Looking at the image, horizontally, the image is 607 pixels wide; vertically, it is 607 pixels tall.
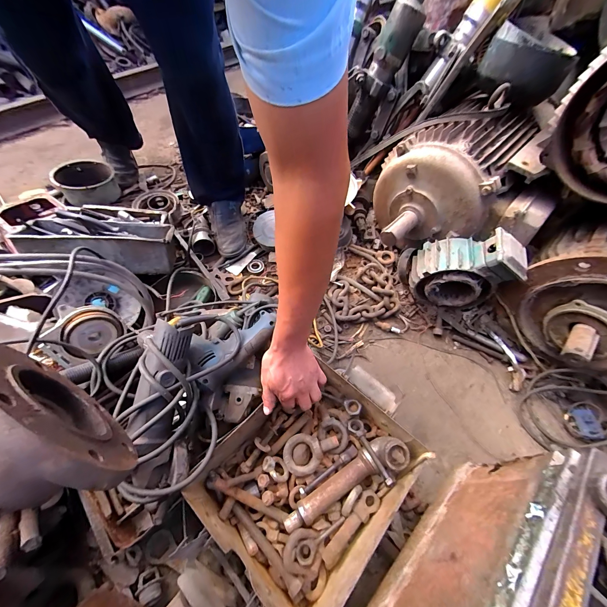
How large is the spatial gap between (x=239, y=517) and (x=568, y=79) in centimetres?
120.7

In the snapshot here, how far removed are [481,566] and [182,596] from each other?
1.231 feet

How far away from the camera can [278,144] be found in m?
0.248

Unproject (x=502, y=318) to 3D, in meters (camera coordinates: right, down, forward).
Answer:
(0.514, 0.039, 0.679)

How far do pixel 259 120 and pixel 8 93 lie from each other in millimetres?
1649

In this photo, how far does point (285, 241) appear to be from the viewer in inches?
12.45

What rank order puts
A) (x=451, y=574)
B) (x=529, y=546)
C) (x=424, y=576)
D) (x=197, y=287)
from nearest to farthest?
(x=529, y=546) < (x=451, y=574) < (x=424, y=576) < (x=197, y=287)

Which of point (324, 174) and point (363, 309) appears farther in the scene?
point (363, 309)

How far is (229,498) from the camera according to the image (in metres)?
0.437

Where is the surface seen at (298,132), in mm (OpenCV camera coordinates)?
(-4, -144, 224)

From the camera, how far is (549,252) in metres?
0.613

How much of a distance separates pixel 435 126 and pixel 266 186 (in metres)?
0.526

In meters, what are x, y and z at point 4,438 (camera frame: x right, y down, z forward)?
(-0.179, 0.081, 0.159)

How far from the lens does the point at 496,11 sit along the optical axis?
52.5cm

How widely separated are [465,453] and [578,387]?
1.015ft

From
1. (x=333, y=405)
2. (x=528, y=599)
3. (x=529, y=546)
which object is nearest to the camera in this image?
(x=528, y=599)

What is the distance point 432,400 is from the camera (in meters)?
0.630

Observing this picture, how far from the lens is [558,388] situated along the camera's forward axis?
0.617 metres

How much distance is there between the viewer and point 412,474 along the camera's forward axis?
0.423 metres

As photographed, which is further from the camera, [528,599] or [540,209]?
[540,209]

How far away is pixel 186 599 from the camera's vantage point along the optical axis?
1.147 feet

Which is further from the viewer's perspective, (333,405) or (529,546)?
(333,405)

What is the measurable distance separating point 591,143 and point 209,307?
0.845m
